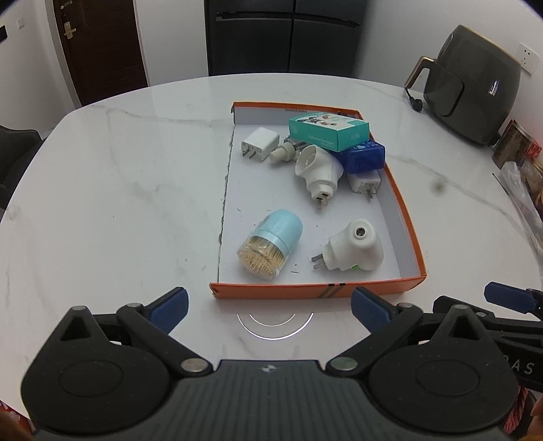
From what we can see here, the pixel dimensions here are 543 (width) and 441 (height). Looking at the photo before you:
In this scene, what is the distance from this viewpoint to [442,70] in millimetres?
449

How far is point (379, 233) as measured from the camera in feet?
1.07

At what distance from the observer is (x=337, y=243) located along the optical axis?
0.27 meters

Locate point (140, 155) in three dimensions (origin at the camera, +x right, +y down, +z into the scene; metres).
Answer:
(-0.230, -0.137, 0.392)

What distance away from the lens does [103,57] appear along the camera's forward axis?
1461 mm

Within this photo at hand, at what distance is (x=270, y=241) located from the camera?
0.839 feet

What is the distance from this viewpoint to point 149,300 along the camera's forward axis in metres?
0.26

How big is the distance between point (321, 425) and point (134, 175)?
16.55 inches

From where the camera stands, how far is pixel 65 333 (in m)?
0.06

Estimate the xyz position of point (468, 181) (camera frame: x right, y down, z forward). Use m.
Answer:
(0.427, -0.112, 0.419)

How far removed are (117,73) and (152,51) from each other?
1.13m

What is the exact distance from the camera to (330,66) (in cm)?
126.4

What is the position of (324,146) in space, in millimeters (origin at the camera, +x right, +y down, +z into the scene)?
(72, -116, 323)

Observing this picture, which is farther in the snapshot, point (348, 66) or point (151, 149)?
point (348, 66)

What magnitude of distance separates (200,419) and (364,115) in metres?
0.60

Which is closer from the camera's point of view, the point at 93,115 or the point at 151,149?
the point at 151,149

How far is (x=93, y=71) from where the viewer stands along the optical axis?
153.2cm

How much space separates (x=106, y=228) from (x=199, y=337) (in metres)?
0.21

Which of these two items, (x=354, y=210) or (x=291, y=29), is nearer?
(x=354, y=210)

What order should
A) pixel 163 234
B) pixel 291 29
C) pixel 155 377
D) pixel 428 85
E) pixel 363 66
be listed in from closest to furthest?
pixel 155 377 → pixel 163 234 → pixel 428 85 → pixel 291 29 → pixel 363 66

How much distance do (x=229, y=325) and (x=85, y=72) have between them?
2624mm

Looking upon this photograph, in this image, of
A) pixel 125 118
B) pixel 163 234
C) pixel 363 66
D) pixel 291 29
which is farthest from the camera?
pixel 363 66
